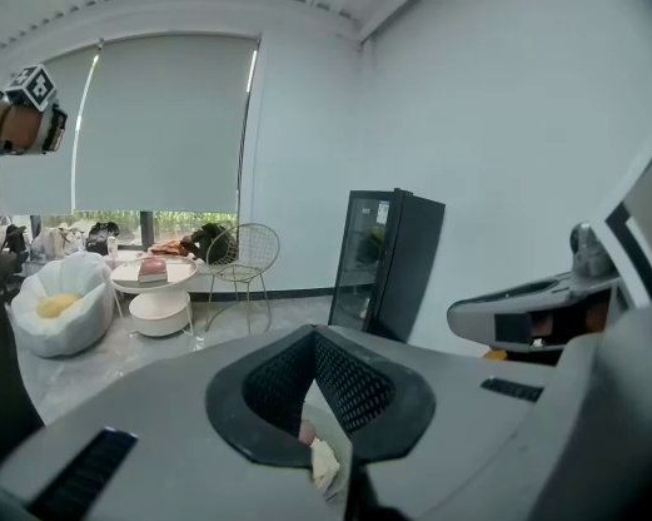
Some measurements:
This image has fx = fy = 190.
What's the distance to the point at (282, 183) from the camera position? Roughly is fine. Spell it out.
one hundred forty-two centimetres
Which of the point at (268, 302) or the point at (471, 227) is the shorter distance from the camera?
the point at (471, 227)
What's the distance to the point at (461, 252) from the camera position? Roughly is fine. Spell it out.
eighty-nine centimetres
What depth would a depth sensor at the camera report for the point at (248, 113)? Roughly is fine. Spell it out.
one hundred thirteen centimetres
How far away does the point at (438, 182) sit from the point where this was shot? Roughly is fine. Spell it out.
ninety-six centimetres
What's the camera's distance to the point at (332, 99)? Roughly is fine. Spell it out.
one hundred thirty-two centimetres
